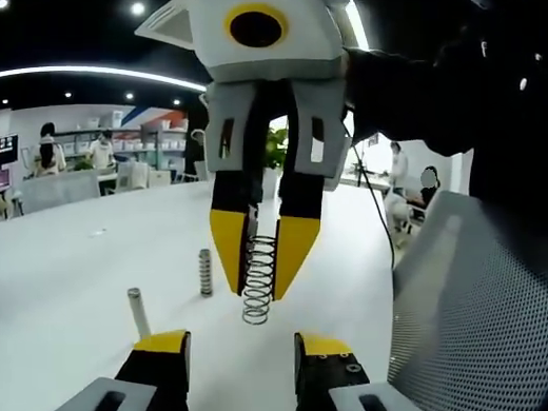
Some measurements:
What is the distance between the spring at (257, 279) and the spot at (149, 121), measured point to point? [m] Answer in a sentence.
Between the spring at (257, 279) and the spot at (149, 121), the distance is 5.149 m.

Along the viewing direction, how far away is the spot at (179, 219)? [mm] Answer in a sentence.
The spot at (179, 219) sits 563 mm from the camera.

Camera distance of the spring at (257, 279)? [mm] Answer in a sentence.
Measured from the camera, the spring at (257, 279) is 121 mm away.

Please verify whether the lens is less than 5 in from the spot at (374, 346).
Nope

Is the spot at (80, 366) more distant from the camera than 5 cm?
Yep

